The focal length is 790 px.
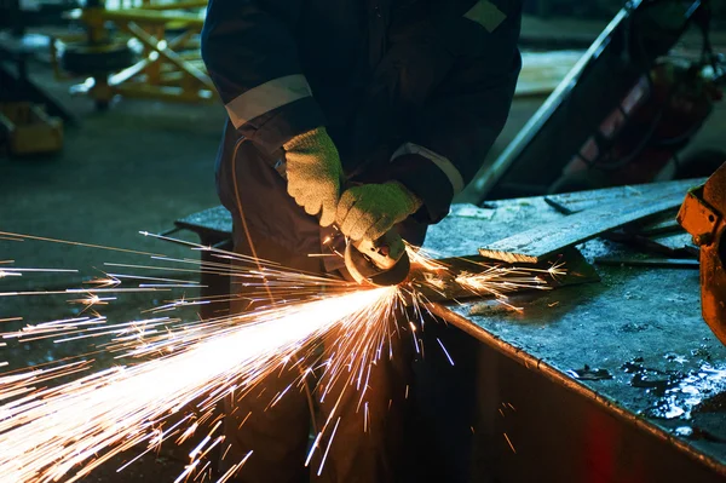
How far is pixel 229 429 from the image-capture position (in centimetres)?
232

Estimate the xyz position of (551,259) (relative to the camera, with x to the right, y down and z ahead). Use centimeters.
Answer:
(56, 5, 233)

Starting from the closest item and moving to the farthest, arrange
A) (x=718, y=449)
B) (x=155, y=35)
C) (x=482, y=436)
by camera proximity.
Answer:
(x=718, y=449)
(x=482, y=436)
(x=155, y=35)

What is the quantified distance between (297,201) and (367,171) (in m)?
0.32

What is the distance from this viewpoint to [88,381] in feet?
9.73

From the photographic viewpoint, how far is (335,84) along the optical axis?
2.26 meters

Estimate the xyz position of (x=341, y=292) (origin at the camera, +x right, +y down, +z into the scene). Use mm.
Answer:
(-64, 153, 2375)

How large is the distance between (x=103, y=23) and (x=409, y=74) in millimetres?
6581

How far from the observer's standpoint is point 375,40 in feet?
7.16

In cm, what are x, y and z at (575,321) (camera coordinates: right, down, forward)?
(54, 20, 200)

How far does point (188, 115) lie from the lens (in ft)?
27.8

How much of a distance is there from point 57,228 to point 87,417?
264 cm

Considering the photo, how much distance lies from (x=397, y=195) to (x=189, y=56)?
7843 mm

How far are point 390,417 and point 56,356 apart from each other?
166 centimetres

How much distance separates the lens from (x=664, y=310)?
2.06 metres

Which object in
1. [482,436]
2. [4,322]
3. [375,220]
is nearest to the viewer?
[375,220]

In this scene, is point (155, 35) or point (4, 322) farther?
point (155, 35)

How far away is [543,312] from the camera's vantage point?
2047 millimetres

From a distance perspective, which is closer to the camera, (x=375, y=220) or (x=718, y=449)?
(x=718, y=449)

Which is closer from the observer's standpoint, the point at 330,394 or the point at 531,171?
the point at 330,394

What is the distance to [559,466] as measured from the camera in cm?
205

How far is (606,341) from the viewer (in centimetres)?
188

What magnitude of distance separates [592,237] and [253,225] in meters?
1.01
